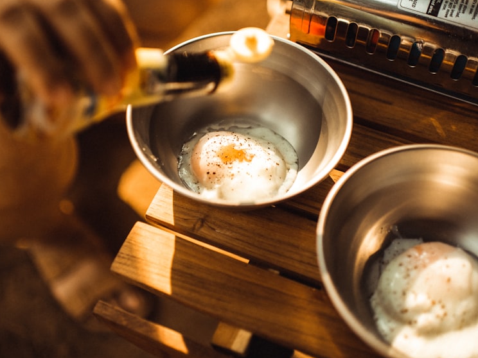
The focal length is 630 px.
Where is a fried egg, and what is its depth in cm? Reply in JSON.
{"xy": [238, 163], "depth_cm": 37.3}
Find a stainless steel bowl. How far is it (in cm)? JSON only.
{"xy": [256, 99], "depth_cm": 41.1}
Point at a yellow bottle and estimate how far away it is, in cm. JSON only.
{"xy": [144, 85], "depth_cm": 30.6}
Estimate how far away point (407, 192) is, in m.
0.34
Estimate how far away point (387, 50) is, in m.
0.39
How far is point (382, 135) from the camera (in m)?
0.39
